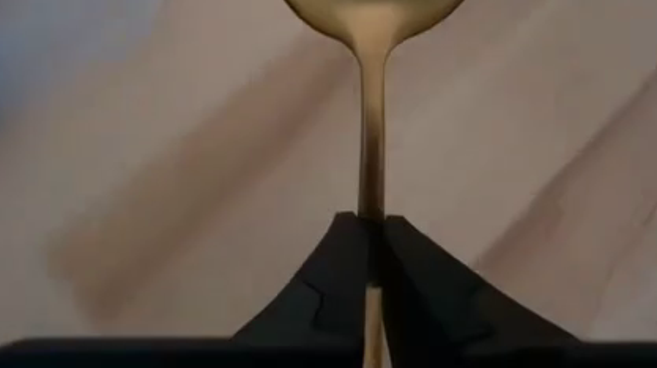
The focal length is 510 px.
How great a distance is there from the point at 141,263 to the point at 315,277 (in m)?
0.09

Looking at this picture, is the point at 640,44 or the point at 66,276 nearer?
the point at 66,276

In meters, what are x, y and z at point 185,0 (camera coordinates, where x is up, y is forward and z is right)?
(0.060, 0.164, -0.047)

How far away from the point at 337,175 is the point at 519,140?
63mm

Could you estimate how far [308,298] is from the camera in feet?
0.23

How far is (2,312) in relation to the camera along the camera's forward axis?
145 millimetres

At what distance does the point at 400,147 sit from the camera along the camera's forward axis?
165 mm

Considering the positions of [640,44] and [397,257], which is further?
[640,44]

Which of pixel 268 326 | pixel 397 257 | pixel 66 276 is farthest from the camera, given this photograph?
pixel 66 276

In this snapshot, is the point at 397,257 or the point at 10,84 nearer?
the point at 397,257

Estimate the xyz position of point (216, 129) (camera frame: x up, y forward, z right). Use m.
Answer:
(0.017, 0.159, -0.035)

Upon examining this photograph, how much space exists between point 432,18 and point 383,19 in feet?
0.03

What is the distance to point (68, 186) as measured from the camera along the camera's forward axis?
5.98 inches

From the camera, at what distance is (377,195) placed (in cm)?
10.3

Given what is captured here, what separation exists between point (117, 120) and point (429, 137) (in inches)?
3.89

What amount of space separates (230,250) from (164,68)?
0.06m

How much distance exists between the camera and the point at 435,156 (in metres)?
0.17

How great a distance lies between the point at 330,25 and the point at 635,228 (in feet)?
0.43

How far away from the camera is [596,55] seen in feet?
0.58

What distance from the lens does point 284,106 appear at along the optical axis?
163 millimetres

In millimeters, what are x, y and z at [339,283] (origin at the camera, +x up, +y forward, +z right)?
(-14, 74, 2)

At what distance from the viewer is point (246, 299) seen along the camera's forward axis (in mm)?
154

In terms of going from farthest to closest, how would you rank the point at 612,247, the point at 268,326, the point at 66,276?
the point at 612,247, the point at 66,276, the point at 268,326
